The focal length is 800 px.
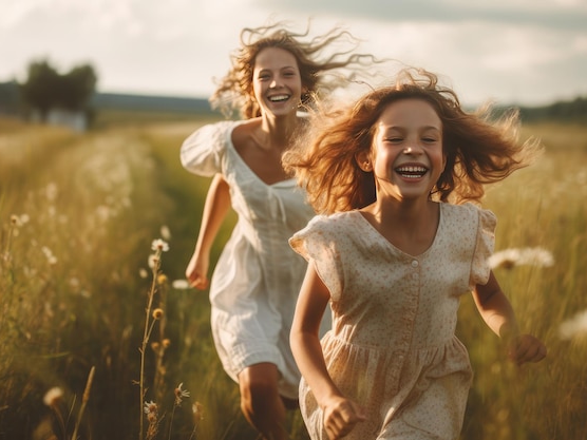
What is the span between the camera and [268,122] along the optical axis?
4066mm

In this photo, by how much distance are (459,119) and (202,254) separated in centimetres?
192

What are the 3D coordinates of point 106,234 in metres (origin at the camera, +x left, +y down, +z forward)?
(1.50, 0.12, 6.42)

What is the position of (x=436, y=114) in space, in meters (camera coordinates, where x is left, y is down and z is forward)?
(-0.48, -0.35, 2.69)

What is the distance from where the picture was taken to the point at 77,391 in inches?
158

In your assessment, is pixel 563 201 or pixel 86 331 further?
pixel 563 201

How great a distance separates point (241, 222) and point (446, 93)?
5.46 ft

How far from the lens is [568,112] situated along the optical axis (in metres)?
21.5

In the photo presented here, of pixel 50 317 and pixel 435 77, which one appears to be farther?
pixel 50 317

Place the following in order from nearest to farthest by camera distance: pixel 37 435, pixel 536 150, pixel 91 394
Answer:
pixel 37 435 < pixel 536 150 < pixel 91 394

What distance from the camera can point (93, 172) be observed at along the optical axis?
473 inches

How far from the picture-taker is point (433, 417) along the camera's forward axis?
2.56 m

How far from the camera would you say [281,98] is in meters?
3.93

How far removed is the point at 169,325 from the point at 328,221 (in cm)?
284

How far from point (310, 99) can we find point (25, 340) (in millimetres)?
1861

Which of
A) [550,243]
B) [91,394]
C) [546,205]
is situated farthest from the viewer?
[546,205]

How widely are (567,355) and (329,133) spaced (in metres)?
1.34

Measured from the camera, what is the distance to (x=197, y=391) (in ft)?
11.4

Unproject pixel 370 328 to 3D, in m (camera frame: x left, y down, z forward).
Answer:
(-0.25, 0.36, 2.66)

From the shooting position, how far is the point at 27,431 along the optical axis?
10.8ft

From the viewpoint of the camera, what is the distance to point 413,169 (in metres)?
2.54

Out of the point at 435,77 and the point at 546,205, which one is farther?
the point at 546,205

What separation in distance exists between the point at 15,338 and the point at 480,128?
6.99 feet
